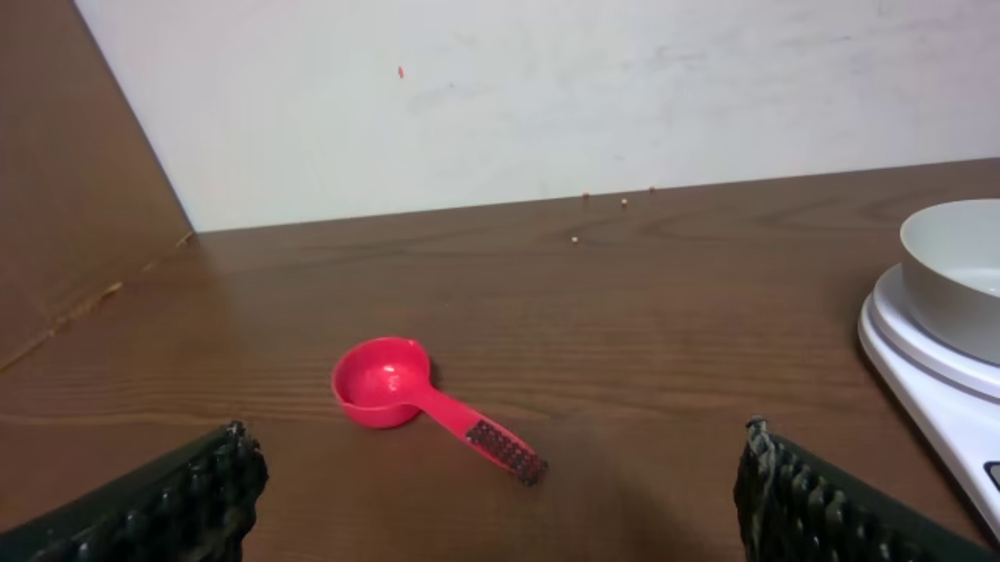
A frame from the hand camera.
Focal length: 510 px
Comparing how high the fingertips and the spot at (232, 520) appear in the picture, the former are higher.
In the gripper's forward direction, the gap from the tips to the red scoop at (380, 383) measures 8.6in.
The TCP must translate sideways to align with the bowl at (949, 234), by 10.6in right.
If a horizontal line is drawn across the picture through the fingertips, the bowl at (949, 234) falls above it.
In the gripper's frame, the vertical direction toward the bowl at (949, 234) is down.
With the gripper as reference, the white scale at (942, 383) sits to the right.
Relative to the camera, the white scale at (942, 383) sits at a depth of 10.5in.
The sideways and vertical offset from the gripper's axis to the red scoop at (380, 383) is 3.4in left and 5.9in down.
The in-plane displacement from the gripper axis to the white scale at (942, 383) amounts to 9.2in right and 3.7in down.
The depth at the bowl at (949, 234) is 12.0in.
